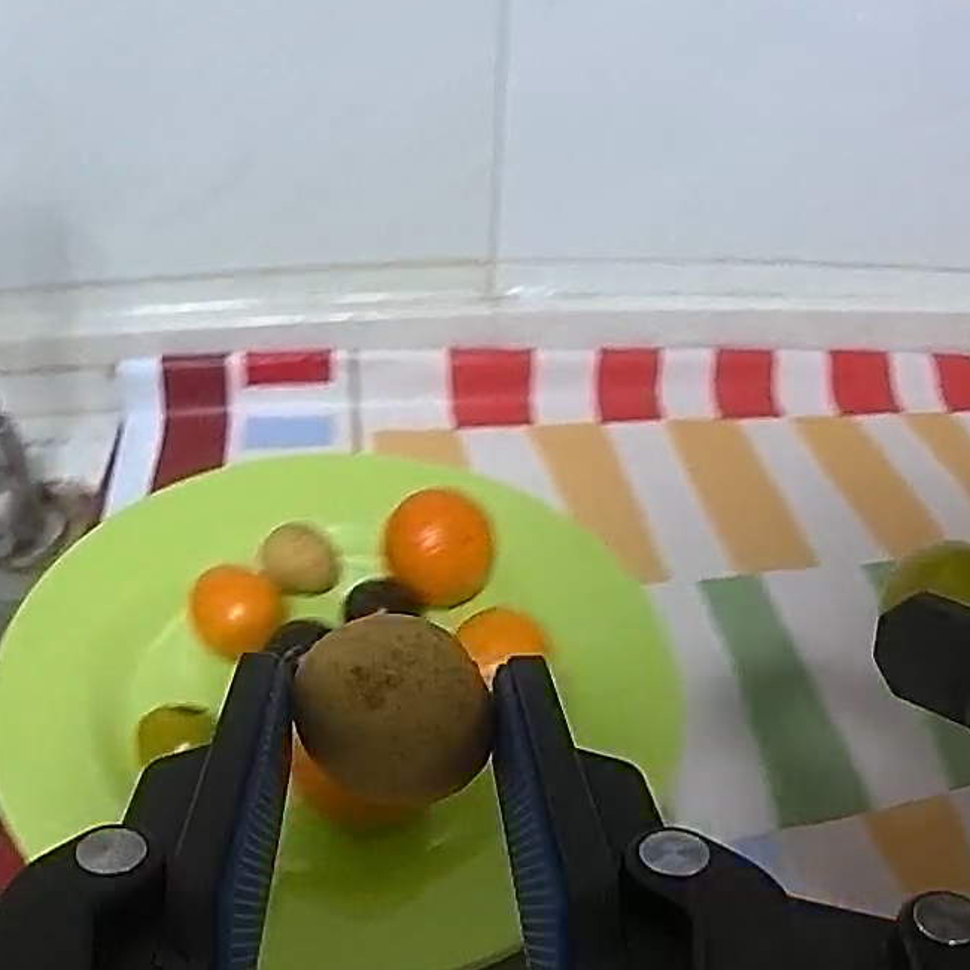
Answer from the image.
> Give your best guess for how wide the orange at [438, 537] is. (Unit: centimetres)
3.9 cm
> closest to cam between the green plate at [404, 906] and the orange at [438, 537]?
the green plate
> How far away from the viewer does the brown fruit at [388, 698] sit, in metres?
0.114 m
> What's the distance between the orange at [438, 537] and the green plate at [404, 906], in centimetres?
12.6 cm
